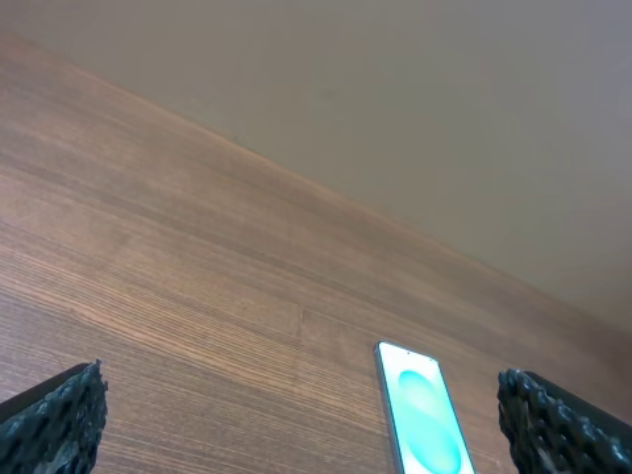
Q1. What's the depth of the spot at pixel column 386, row 233 in this frame? Give it in meters.
A1. 0.610

Q2. What's the depth to the spot at pixel column 597, row 374? Give it in meters.
A2. 0.587

Q3. Camera-wise, the spot at pixel column 30, row 383 or the spot at pixel column 183, row 354, which is closer?
A3. spot at pixel column 30, row 383

Q4. From the camera, how far is the spot at pixel column 519, row 86? Give it in meters.
A4. 0.558

Q5. Work out how far the spot at pixel column 80, row 236 is from the camera's viewpoint. Give it in meters.
A5. 0.330

Q6. please estimate depth for the spot at pixel column 262, row 394
Give it in meters.
A6. 0.298

Q7. Distance between the spot at pixel column 30, row 383 and the spot at pixel column 80, row 236 please
Give it in meters.
A7. 0.132

